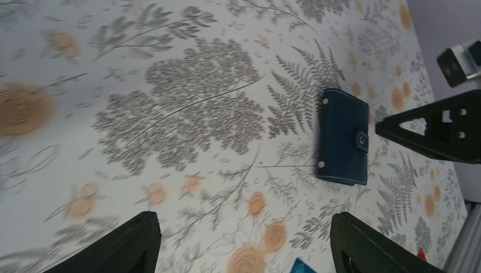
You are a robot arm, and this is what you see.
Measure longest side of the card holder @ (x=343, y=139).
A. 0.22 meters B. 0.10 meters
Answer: B. 0.10 meters
